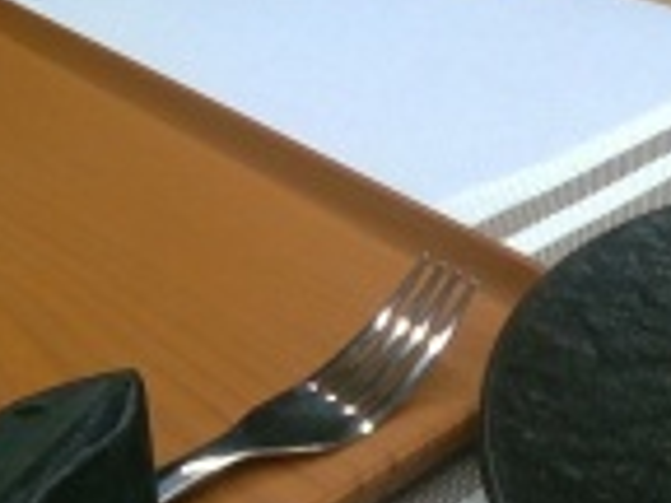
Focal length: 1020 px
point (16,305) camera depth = 28.3cm
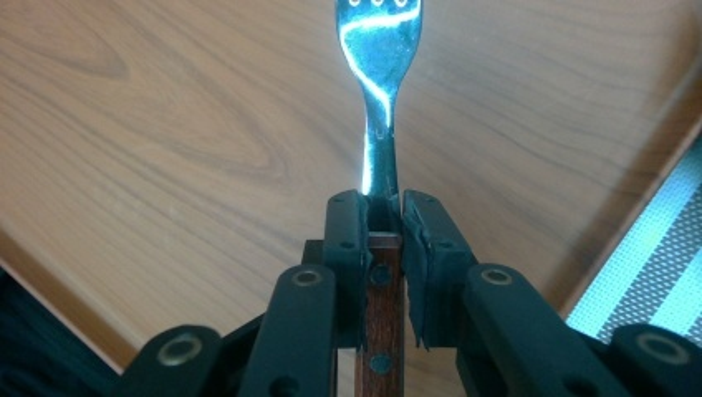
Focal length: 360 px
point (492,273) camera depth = 7.3cm
